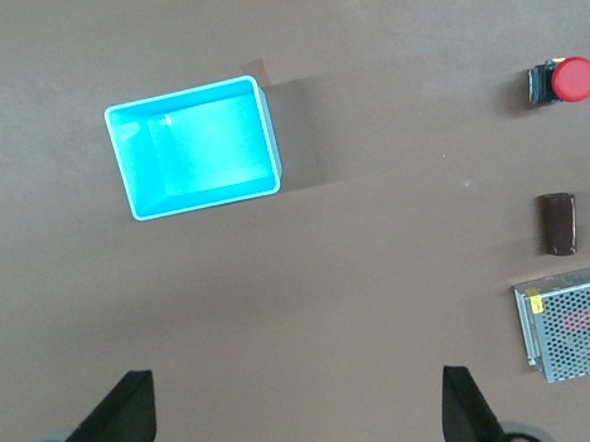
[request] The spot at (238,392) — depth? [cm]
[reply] The spot at (238,392) sits about 58.2 cm away.
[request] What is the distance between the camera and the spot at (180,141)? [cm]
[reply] I'd estimate 52.2 cm.
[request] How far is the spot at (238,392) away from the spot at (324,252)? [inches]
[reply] ~7.8 in
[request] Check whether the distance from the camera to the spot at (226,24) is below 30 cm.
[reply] no
